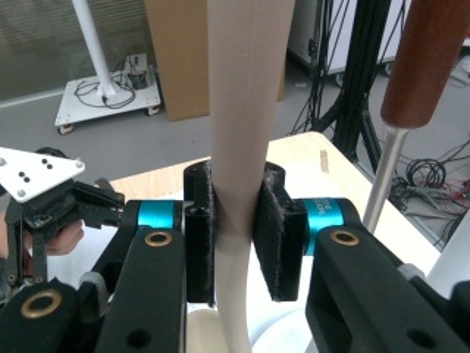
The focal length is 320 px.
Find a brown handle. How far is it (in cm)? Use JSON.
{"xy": [439, 19], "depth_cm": 9.8}
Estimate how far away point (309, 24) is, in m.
1.970
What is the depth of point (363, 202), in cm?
50.8
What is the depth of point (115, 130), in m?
1.963
